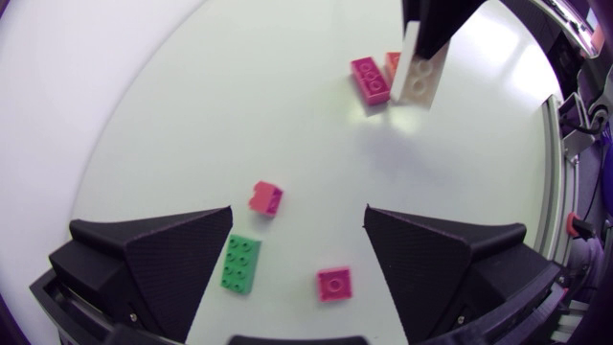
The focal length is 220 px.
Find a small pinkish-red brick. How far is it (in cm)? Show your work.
Pixel: (266, 199)
Edge pixels: (260, 213), (271, 183)
Span in the image = √((271 - 260)² + (213 - 183)²) = 32 px
Physical span ≈ 3.3 cm
Distance = focal length × physical span / span in the image = 220 × 3.3 / 32 = 22.7 cm
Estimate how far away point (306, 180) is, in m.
0.242
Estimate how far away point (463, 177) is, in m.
0.198
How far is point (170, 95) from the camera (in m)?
0.355
